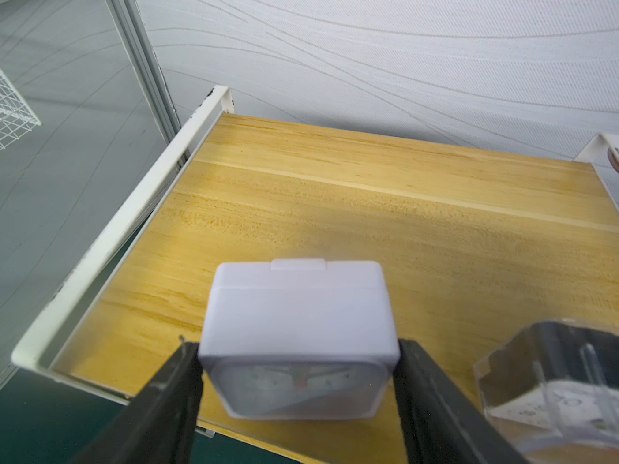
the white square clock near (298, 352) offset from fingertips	Left 0.2 centimetres / up 1.6 centimetres / back 0.7 centimetres
